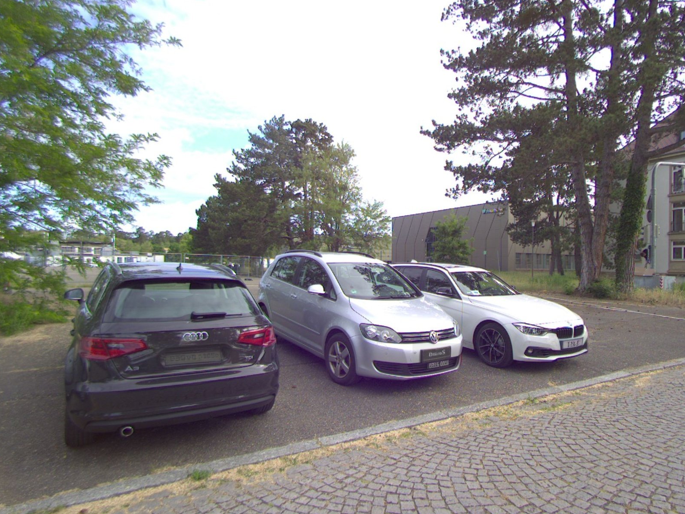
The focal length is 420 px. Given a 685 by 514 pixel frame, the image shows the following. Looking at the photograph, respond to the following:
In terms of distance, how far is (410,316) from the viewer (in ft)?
16.7

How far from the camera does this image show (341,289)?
5.38 meters

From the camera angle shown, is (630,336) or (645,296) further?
(645,296)

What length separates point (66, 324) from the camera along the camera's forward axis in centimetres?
810

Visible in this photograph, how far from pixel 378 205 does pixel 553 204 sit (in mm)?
17045

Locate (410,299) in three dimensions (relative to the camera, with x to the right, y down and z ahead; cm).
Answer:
(95, 56, 578)

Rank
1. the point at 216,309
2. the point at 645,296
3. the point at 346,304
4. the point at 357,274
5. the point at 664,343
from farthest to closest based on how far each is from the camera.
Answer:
1. the point at 645,296
2. the point at 664,343
3. the point at 357,274
4. the point at 346,304
5. the point at 216,309

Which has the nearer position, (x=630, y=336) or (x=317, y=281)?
(x=317, y=281)

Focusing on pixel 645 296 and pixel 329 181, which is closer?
pixel 645 296

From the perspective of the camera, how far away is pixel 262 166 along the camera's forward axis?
160 feet

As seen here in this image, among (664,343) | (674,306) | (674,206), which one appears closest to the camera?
(664,343)

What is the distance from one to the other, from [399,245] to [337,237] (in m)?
32.4

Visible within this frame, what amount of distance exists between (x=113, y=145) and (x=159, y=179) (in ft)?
3.27

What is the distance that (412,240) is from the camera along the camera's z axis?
7422 centimetres

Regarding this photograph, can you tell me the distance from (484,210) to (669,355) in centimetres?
5532

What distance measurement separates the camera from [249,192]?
49.4 meters

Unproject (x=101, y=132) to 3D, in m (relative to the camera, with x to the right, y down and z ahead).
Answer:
(-4.70, -2.33, 8.55)

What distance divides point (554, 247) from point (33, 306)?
48.4 m

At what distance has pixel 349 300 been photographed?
5.32 meters

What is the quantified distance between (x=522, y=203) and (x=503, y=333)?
39.8m

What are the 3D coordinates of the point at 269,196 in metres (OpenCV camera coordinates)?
(-8.00, -6.43, 47.54)

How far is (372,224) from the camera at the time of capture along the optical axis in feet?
144

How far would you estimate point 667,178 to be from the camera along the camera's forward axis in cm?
3932
